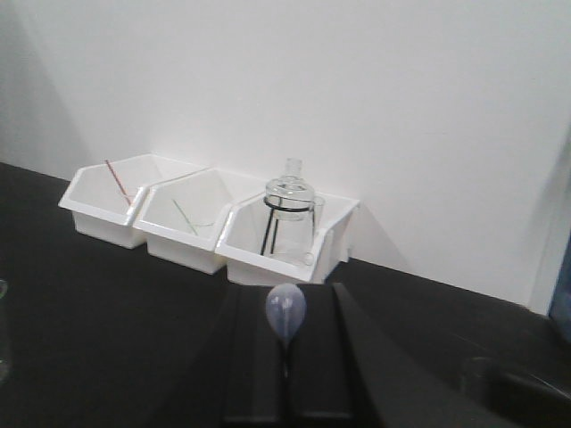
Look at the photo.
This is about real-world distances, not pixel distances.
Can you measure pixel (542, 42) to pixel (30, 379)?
769 millimeters
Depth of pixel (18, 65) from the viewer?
1045 millimeters
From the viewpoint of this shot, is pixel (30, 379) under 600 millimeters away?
Yes
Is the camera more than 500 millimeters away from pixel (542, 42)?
Yes
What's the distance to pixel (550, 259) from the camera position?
677 millimeters
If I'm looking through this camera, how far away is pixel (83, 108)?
999 millimeters
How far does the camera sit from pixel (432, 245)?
758 millimeters
